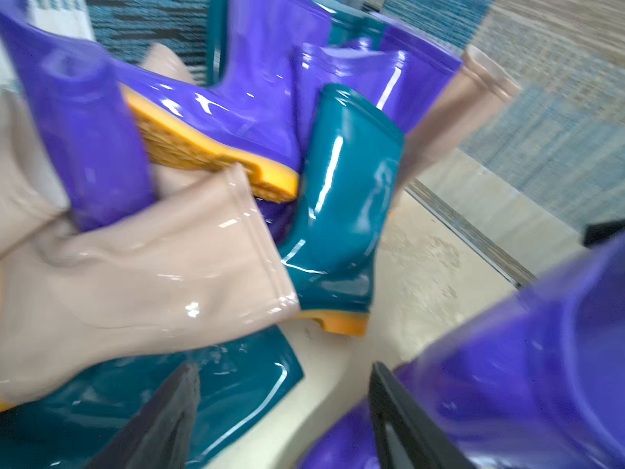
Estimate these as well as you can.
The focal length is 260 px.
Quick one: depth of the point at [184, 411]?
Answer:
7.3 centimeters
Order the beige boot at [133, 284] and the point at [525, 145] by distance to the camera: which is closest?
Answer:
The beige boot at [133, 284]
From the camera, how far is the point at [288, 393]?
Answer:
31.0 centimeters
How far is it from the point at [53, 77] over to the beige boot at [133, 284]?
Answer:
16.3 centimeters
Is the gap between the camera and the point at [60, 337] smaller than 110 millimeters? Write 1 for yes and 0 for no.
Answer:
0
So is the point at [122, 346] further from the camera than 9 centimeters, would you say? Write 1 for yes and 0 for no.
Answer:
1
